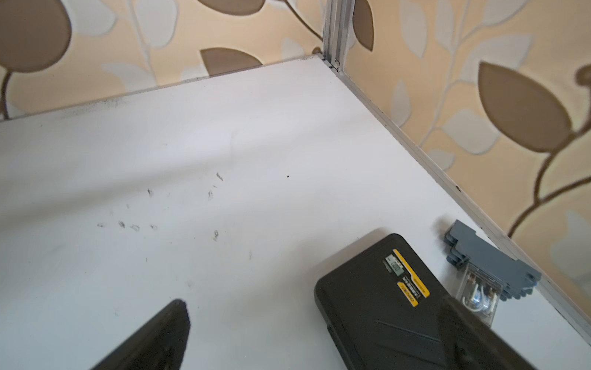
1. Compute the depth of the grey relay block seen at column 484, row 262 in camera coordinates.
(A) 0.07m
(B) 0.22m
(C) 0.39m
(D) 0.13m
B
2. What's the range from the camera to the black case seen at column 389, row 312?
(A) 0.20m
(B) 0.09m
A
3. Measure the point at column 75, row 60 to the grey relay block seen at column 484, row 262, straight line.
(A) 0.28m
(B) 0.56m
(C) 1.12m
B
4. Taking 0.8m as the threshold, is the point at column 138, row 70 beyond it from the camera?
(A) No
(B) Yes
A
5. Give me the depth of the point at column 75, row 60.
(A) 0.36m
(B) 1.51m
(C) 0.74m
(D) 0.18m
A
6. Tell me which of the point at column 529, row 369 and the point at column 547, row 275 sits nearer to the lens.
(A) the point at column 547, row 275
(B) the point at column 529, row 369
B
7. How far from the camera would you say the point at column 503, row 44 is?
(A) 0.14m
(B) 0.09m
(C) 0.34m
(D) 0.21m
D
